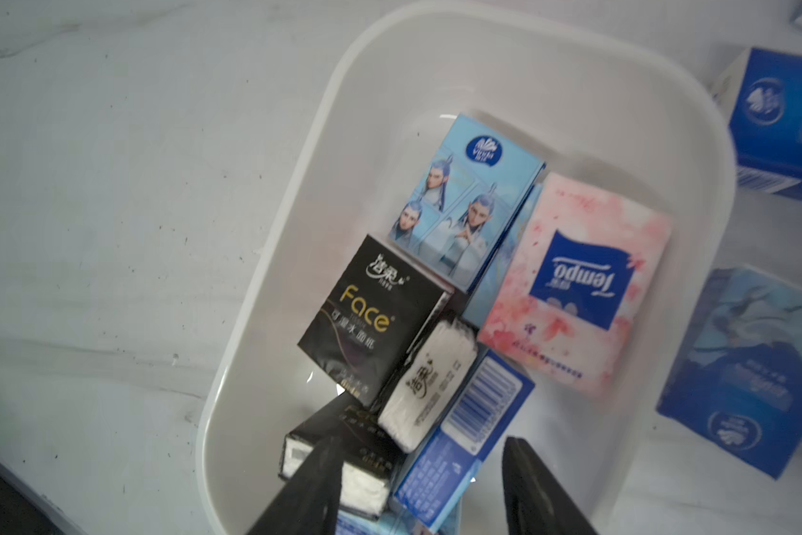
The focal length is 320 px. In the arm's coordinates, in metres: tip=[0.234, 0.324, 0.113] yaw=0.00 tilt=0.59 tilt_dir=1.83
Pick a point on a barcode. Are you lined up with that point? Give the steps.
Barcode: at (466, 423)
Going straight down, the gripper lands at: (439, 419)
Error right in the image ≈ 0.011 m
Error up in the image ≈ -0.002 m
Image right, in the arm's axes = (cos(yaw), sin(yaw)) = (cos(0.00), sin(0.00)) = (1.000, 0.000)
Image up, in the arm's axes = (-sin(yaw), cos(yaw)) = (0.000, 1.000)
Move = error right · image right + error up · image up = 0.011 · (1.000, 0.000) + (-0.002) · (0.000, 1.000) = (0.011, -0.002) m
Target = tip + move = (0.234, 0.324) + (0.011, -0.002) = (0.245, 0.322) m
Length of the move = √(0.011² + (-0.002)²) = 0.011 m
Lined up (within 0.02 m)? 0.011 < 0.02, so yes
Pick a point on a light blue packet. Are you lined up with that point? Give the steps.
Light blue packet: at (464, 199)
Going straight down, the gripper lands at: (439, 419)
Error right in the image ≈ 0.009 m
Error up in the image ≈ 0.093 m
Image right, in the arm's axes = (cos(yaw), sin(yaw)) = (cos(0.00), sin(0.00)) = (1.000, 0.000)
Image up, in the arm's axes = (-sin(yaw), cos(yaw)) = (0.000, 1.000)
Move = error right · image right + error up · image up = 0.009 · (1.000, 0.000) + 0.093 · (0.000, 1.000) = (0.009, 0.093) m
Target = tip + move = (0.234, 0.324) + (0.009, 0.093) = (0.243, 0.417) m
Length of the move = √(0.009² + 0.093²) = 0.093 m
Lined up (within 0.02 m)? 0.093 ≥ 0.02, so no
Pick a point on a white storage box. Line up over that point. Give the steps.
White storage box: at (521, 56)
Going straight down, the gripper lands at: (439, 419)
Error right in the image ≈ 0.035 m
Error up in the image ≈ 0.144 m
Image right, in the arm's axes = (cos(yaw), sin(yaw)) = (cos(0.00), sin(0.00)) = (1.000, 0.000)
Image up, in the arm's axes = (-sin(yaw), cos(yaw)) = (0.000, 1.000)
Move = error right · image right + error up · image up = 0.035 · (1.000, 0.000) + 0.144 · (0.000, 1.000) = (0.035, 0.144) m
Target = tip + move = (0.234, 0.324) + (0.035, 0.144) = (0.269, 0.468) m
Length of the move = √(0.035² + 0.144²) = 0.148 m
Lined up to begin with (within 0.02 m)? 0.148 ≥ 0.02, so no
